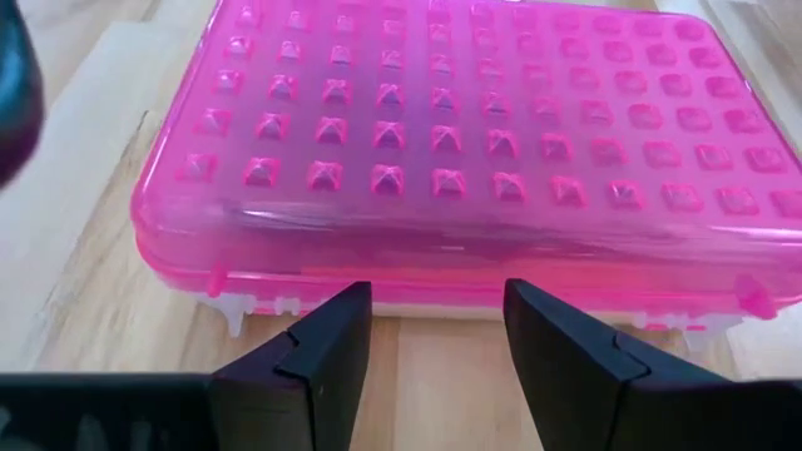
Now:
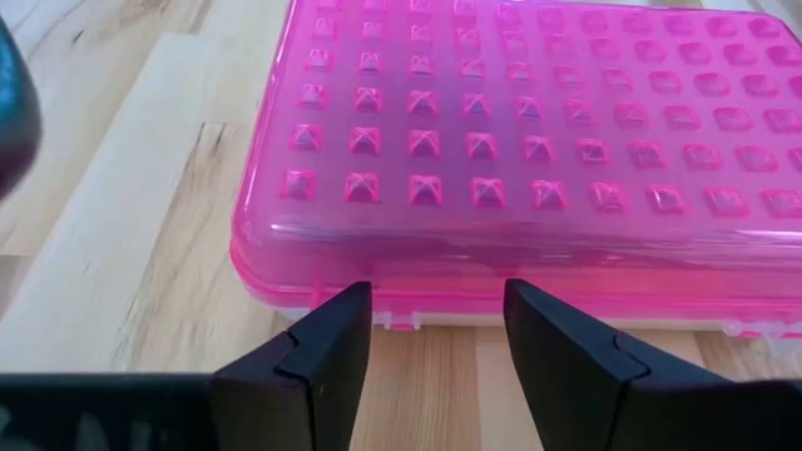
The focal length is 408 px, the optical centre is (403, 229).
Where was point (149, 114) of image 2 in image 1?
[91, 101]
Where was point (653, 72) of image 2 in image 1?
[574, 68]
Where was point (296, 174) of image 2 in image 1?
[196, 159]
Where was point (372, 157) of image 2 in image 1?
[276, 144]
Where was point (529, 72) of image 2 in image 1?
[449, 65]
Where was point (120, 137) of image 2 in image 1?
[58, 122]
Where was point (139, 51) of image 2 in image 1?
[87, 37]
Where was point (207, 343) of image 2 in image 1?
[127, 328]
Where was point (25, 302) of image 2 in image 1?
out of view
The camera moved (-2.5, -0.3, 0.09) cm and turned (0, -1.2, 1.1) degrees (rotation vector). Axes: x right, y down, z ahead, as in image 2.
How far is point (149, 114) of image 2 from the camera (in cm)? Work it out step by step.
In image 1: (91, 101)
Lens distortion: small
Corrected for the turn = (91, 101) rotated by (0, 1.2, -1.1) degrees = (102, 109)
Disparity in x = 102 - 149 = -47 px
Pixels from centre = 102 - 403 = -301 px
Depth = (focal length · move right - pixels from centre · move ahead) / disparity = (408 · (-2.5) - (-301) · 0.09) / (-47) = (-1020 - (-27.09)) / (-47) = -992.91 / (-47) = 21.1 cm
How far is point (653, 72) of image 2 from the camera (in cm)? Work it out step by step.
In image 1: (574, 68)
Lens distortion: small
Corrected for the turn = (574, 68) rotated by (0, 1.2, -1.1) degrees = (581, 63)
Disparity in x = 581 - 653 = -72 px
Pixels from centre = 581 - 403 = 178 px
Depth = (focal length · move right - pixels from centre · move ahead) / disparity = (408 · (-2.5) - 178 · 0.09) / (-72) = (-1020 - 16.02) / (-72) = -1036.02 / (-72) = 14.4 cm
